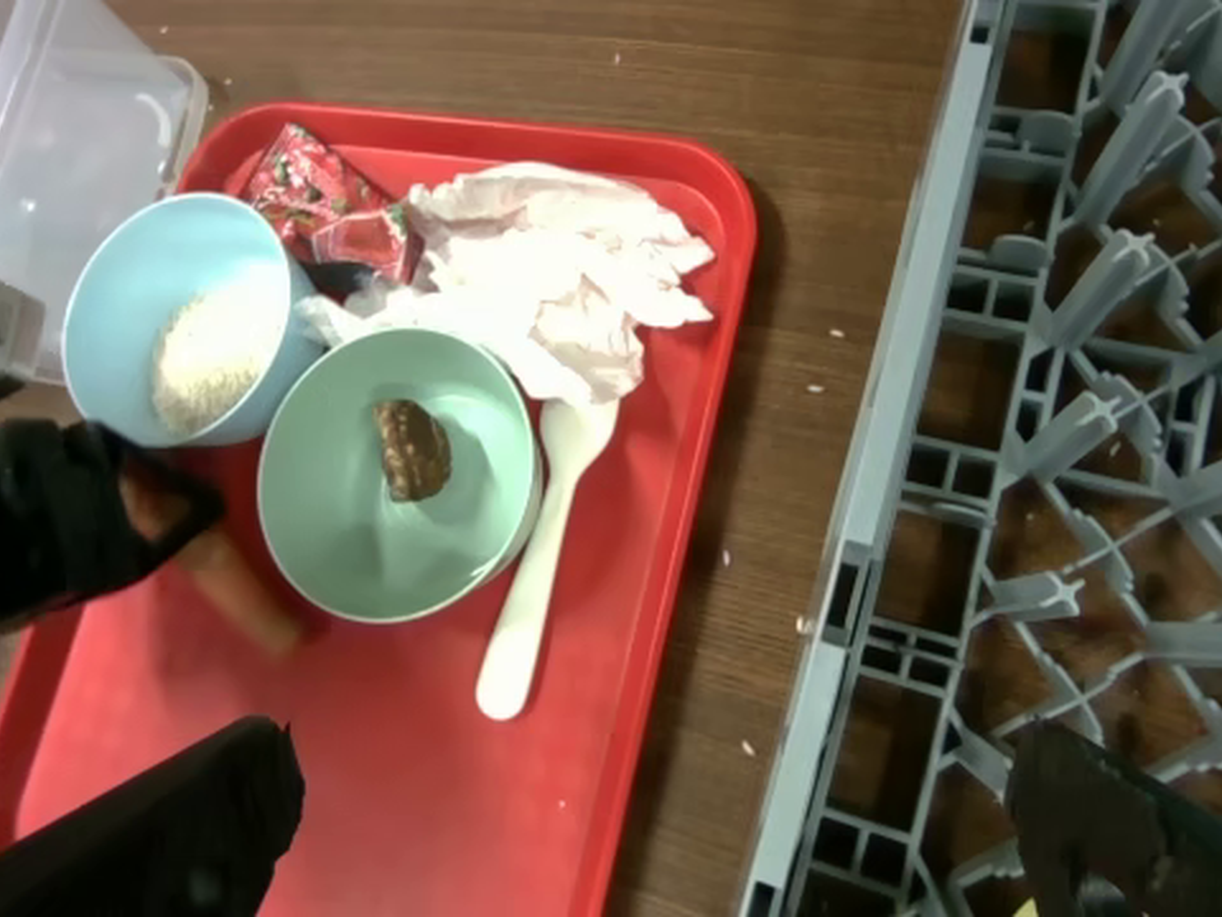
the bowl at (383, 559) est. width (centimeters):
11.3
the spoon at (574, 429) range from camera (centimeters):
34.6
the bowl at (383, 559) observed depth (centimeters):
35.7
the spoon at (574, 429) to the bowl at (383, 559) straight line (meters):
0.101
